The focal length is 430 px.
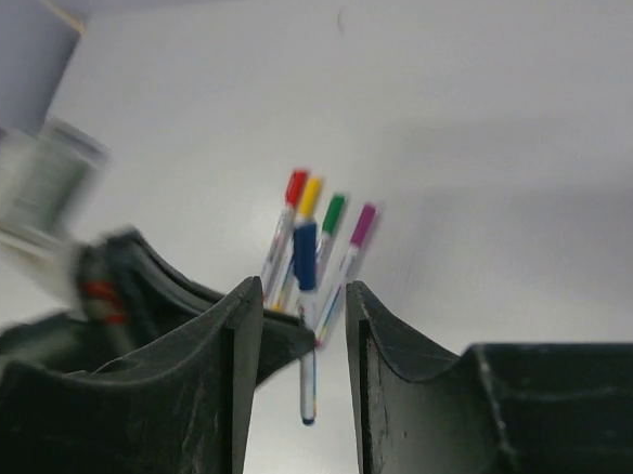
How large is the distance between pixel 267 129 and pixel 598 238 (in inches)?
13.50

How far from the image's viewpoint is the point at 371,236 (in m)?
0.399

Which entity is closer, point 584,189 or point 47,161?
point 47,161

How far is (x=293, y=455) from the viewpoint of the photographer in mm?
366

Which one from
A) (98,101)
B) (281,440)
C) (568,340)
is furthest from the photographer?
(98,101)

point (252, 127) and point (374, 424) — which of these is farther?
point (252, 127)

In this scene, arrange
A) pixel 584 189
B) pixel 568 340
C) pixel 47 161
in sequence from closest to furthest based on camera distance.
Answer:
pixel 47 161, pixel 568 340, pixel 584 189

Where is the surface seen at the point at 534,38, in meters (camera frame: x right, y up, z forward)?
(0.206, 0.187, 0.394)

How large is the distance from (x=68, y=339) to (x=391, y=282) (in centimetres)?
26.1

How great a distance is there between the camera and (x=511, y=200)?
0.360m

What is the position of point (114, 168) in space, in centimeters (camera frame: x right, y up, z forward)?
(-27.1, 9.2, 57.1)

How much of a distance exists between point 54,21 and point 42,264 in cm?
75.8

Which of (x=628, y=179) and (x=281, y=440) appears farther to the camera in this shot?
(x=281, y=440)

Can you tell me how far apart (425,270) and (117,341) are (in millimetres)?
261

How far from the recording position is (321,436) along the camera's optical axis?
0.362 metres

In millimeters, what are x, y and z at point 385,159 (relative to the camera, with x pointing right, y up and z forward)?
(68, 76, 417)

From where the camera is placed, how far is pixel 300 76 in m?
0.492

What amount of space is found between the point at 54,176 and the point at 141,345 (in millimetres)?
78

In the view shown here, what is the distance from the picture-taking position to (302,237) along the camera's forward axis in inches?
9.28

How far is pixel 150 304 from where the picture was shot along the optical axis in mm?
190

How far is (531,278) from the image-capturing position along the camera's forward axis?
336mm

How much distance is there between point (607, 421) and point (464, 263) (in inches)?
13.38

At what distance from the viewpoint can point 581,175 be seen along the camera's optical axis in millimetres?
344
